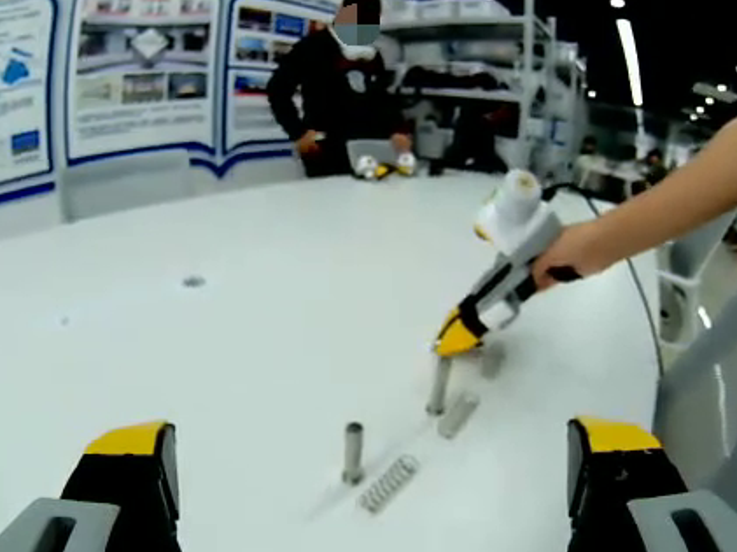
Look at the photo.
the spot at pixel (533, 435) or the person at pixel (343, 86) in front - the spot at pixel (533, 435)
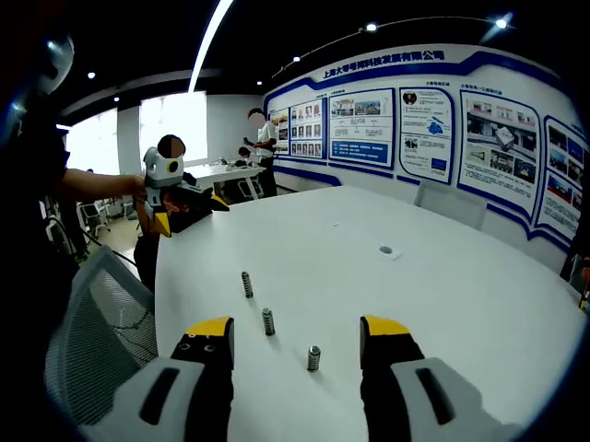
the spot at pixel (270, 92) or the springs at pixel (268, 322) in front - the springs at pixel (268, 322)
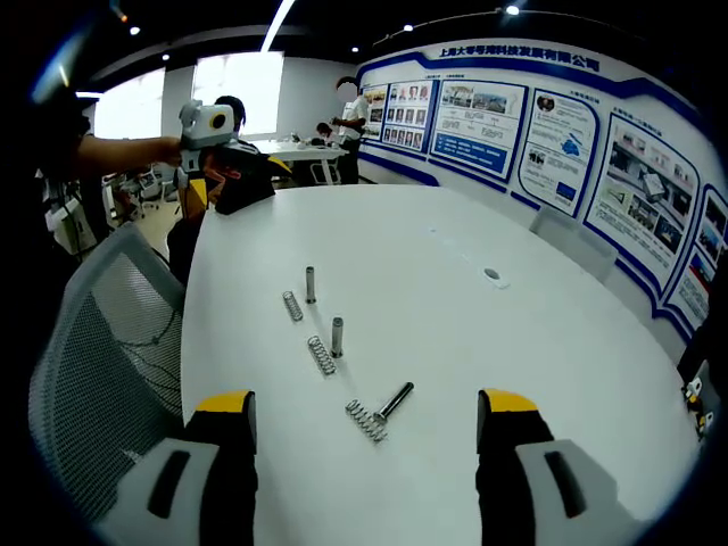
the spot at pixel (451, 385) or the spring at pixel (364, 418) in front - the spring at pixel (364, 418)
